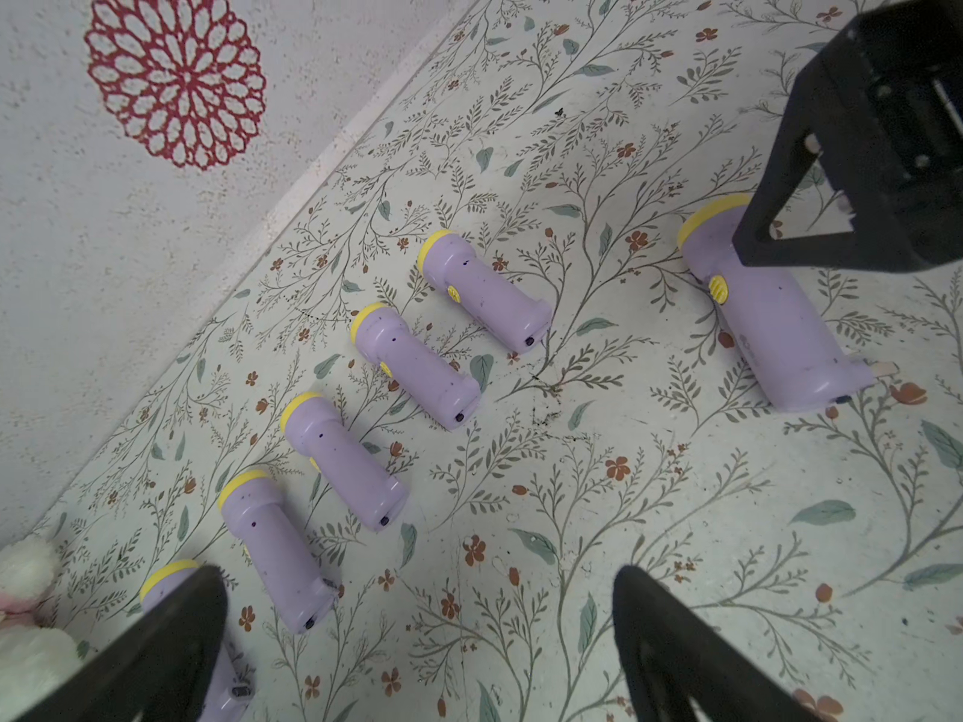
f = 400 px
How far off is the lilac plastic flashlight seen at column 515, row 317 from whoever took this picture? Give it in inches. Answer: That's 11.4 in.
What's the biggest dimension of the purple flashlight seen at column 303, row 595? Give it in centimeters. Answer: around 12.5 cm
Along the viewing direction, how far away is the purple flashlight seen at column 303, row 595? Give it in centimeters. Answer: It's about 27.9 cm away.
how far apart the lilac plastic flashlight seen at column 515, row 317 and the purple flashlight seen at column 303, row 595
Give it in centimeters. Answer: approx 23.4 cm
